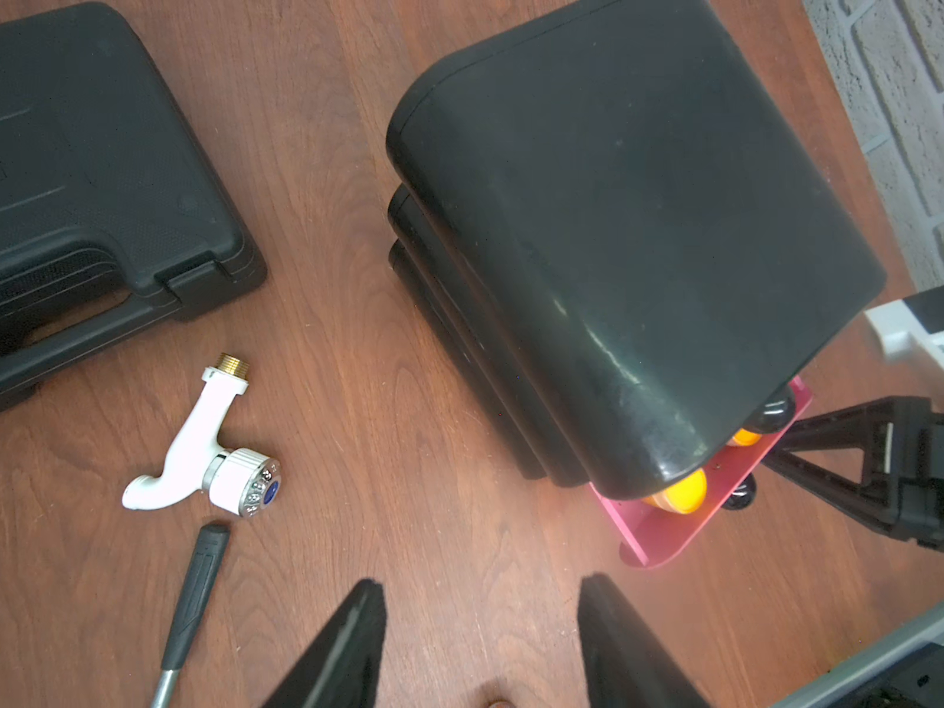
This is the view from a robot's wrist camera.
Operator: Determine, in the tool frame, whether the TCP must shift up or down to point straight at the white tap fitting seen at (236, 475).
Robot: Down
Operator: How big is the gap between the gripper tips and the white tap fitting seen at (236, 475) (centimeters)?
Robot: Approximately 22.5cm
